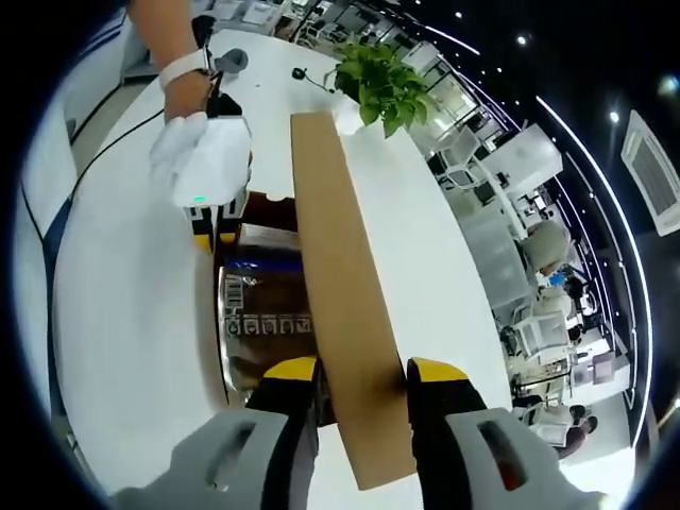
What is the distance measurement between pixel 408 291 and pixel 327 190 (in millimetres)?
391

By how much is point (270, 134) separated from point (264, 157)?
0.096 m

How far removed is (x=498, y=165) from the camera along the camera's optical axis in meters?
4.250

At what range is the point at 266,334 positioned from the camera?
0.753 feet

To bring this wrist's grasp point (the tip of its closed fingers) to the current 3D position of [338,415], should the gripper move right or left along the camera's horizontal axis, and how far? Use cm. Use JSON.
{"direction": "left", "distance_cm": 1.9}

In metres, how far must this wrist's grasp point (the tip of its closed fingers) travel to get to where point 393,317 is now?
0.315

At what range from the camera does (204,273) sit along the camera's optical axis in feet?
0.872

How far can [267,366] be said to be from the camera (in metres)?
0.214

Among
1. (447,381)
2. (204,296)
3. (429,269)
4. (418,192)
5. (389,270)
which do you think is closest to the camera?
(447,381)

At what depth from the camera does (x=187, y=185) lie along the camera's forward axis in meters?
0.126

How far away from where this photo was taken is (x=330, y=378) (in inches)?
3.92

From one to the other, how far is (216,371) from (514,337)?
8.234 feet

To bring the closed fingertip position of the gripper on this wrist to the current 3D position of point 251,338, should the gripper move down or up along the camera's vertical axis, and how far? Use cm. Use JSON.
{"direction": "down", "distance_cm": 3.1}

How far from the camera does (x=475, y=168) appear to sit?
2874 millimetres

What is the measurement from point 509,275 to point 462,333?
21.89 inches

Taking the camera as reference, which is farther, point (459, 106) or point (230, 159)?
point (459, 106)

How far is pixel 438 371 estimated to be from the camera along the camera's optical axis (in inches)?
3.51

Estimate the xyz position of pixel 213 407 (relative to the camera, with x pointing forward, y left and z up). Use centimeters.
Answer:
(19.5, 17.6, -18.6)

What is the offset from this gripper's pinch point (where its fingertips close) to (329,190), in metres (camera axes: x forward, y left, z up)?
(0.015, 0.027, 0.100)

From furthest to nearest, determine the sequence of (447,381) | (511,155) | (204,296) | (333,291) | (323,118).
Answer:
1. (511,155)
2. (204,296)
3. (323,118)
4. (333,291)
5. (447,381)

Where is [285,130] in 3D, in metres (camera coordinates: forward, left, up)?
(0.489, 0.174, 0.329)

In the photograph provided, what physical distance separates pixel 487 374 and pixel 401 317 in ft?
1.407

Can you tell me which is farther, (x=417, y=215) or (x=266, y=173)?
(x=417, y=215)

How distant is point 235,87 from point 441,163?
2279 millimetres

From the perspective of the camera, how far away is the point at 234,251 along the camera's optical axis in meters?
0.256

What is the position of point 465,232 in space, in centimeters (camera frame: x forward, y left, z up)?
(109.7, -60.0, 14.4)

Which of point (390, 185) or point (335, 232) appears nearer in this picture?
point (335, 232)
